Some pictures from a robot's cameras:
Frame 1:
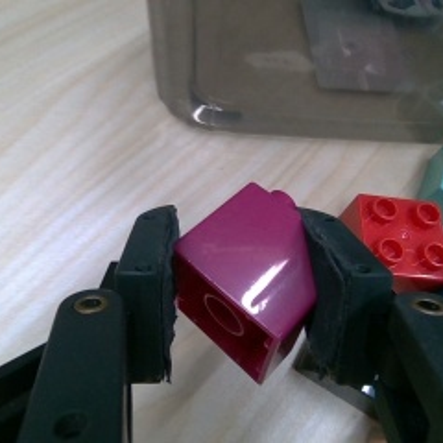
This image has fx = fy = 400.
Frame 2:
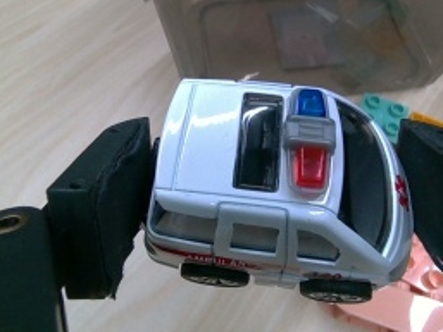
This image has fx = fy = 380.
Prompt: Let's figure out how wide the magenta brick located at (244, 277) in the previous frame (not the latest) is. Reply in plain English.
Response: The physical width of the magenta brick located at (244, 277) in the previous frame (not the latest) comes out to 1.3 in.

